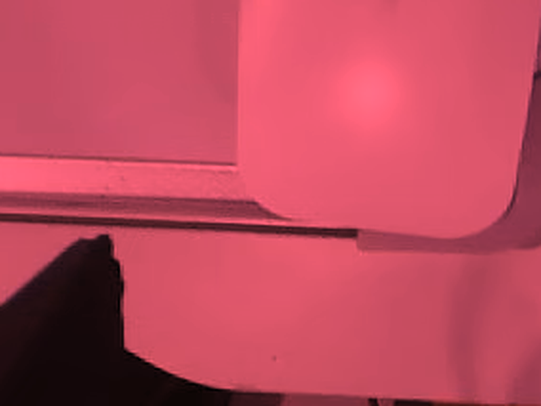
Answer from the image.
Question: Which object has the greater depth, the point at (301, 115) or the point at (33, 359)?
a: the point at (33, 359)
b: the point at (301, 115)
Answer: b

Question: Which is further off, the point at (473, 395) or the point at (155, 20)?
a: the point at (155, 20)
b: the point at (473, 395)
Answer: b

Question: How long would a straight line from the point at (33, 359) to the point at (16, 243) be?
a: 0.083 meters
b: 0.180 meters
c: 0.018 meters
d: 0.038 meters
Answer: b

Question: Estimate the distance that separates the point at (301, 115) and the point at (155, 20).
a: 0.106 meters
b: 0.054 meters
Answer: b

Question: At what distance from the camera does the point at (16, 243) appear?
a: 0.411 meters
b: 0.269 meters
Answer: b

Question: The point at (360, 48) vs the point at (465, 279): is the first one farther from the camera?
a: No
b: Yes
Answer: a

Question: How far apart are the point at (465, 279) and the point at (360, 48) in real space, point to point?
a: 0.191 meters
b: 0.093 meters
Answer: b

